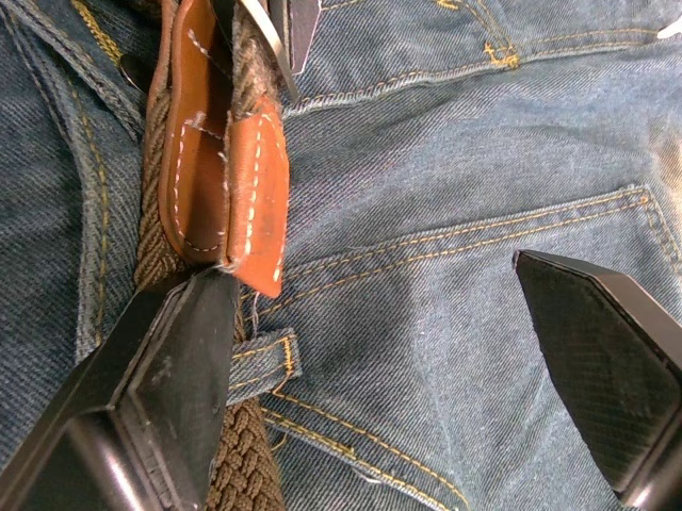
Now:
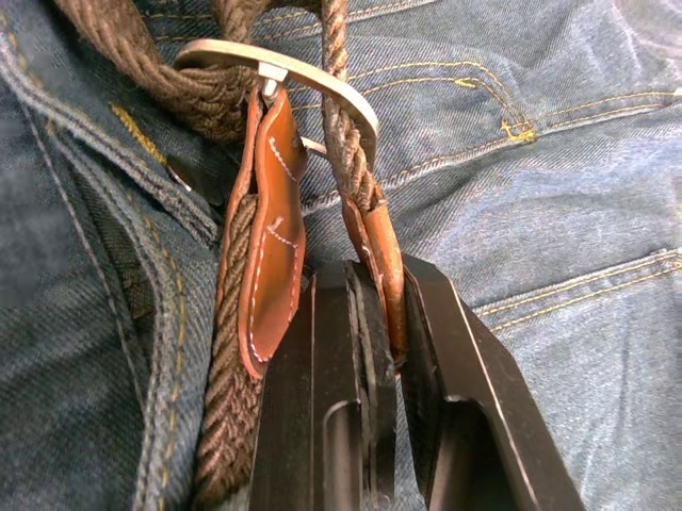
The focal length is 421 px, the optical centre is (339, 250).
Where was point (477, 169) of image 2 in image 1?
[459, 91]
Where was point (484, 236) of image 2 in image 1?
[460, 160]
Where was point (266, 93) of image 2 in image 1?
out of view
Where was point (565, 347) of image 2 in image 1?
hidden
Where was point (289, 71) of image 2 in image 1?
out of view
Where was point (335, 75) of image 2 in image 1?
out of view
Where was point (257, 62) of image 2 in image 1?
out of view
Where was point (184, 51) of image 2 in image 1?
out of view
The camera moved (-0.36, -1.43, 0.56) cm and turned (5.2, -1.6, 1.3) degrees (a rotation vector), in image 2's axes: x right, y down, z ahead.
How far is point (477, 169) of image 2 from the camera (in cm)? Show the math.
Match in image 1: (459, 91)
Lens distortion: small
With the camera's turn undone = (459, 91) rotated by (-5.2, 1.6, -1.3) degrees = (465, 130)
Parallax in y = 130 - 169 = -39 px
Pixels from centre = 130 - 250 = -120 px
Depth = (focal length * move down - pixels from centre * move ahead) / parallax = (421 * (-1.43) - (-120) * 0.56) / (-39) = (-602.03 - (-67.2)) / (-39) = -534.83 / (-39) = 13.7 cm
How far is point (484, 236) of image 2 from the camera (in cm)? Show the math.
Match in image 1: (460, 160)
Lens distortion: small
With the camera's turn undone = (460, 160) rotated by (-5.2, 1.6, -1.3) degrees = (469, 196)
Parallax in y = 196 - 236 = -40 px
Pixels from centre = 196 - 250 = -54 px
Depth = (focal length * move down - pixels from centre * move ahead) / parallax = (421 * (-1.43) - (-54) * 0.56) / (-40) = (-602.03 - (-30.24)) / (-40) = -571.79 / (-40) = 14.3 cm
